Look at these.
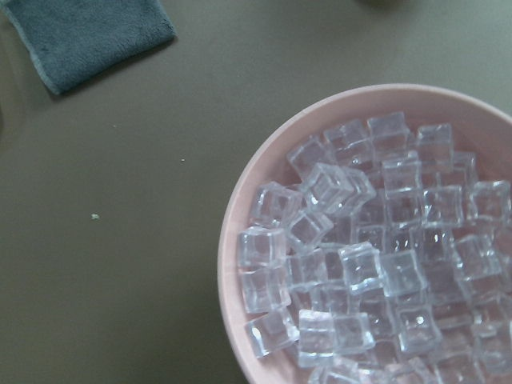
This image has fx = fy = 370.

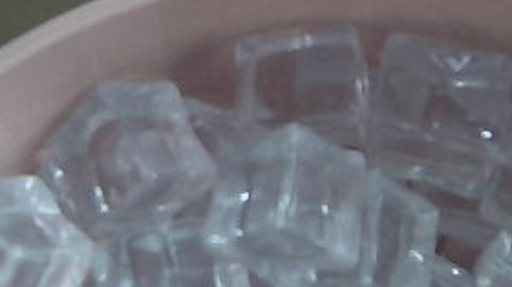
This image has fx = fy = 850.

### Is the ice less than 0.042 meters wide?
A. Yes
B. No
A

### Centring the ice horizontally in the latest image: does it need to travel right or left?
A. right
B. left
A

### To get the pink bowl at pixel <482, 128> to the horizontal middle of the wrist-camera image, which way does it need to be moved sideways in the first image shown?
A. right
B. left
B

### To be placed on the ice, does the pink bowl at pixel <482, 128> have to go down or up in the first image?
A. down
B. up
A

